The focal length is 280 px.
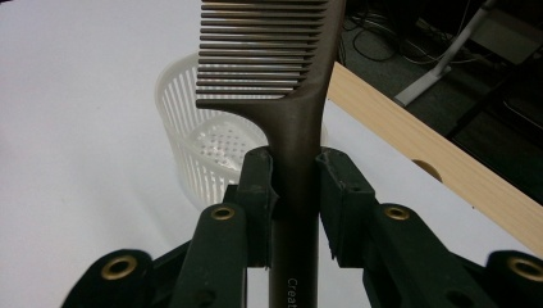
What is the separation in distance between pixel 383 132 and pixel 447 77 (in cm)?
148.9

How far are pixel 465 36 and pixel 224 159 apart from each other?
1488mm

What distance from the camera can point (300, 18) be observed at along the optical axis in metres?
0.079

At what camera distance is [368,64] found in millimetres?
1534

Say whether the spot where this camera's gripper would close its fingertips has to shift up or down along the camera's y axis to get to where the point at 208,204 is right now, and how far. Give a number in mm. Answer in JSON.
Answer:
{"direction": "down", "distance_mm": 38}

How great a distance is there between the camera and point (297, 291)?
0.276 feet

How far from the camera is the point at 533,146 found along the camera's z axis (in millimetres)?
1308

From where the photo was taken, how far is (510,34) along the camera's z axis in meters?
1.194

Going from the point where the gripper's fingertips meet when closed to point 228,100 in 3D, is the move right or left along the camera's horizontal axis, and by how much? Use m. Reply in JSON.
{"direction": "left", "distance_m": 0.021}

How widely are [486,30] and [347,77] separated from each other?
127.6 cm

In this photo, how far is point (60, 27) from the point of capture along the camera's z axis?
1.219 feet

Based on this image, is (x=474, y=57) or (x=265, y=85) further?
(x=474, y=57)

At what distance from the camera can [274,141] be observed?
0.084m

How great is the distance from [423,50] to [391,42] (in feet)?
0.625

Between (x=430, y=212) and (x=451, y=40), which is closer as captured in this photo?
(x=430, y=212)

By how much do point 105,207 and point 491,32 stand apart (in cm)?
162.5

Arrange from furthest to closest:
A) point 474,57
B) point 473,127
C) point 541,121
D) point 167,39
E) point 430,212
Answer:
point 474,57, point 473,127, point 541,121, point 167,39, point 430,212

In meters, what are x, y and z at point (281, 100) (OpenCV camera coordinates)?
(0.003, -0.015, 0.079)

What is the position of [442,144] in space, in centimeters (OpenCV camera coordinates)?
(22.9, -1.2, 37.0)

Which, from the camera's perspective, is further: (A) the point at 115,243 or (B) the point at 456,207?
(B) the point at 456,207

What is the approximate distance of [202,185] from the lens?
0.707ft

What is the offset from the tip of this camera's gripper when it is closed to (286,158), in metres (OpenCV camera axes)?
(-0.004, -0.005, -0.029)

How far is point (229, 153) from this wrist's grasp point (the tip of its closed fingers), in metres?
0.182

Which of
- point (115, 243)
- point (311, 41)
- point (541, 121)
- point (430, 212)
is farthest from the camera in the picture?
point (541, 121)

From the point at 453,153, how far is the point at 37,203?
463mm

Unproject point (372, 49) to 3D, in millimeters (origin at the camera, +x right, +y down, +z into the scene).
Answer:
(589, -606, 1617)

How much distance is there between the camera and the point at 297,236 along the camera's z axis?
8.5 cm
